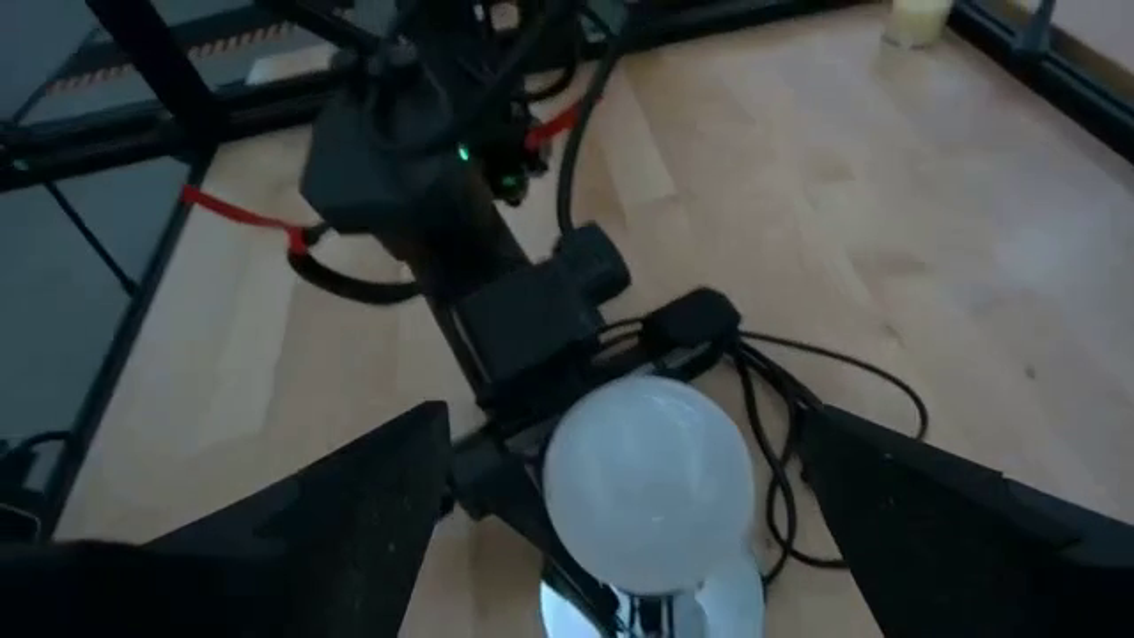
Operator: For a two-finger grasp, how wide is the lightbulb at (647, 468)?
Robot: 5.8 centimeters.
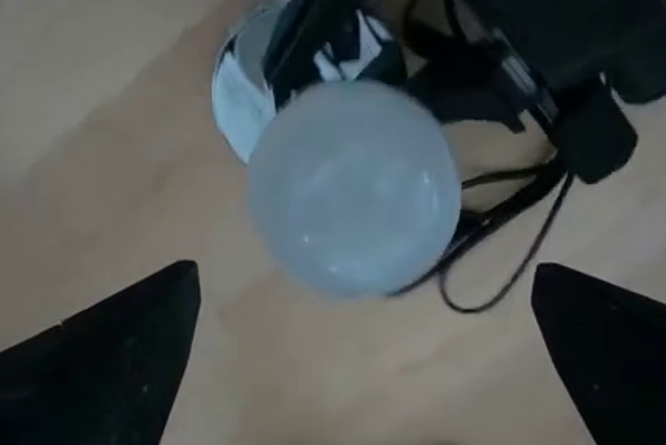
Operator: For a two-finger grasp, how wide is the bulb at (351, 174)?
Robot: 5.9 centimeters.
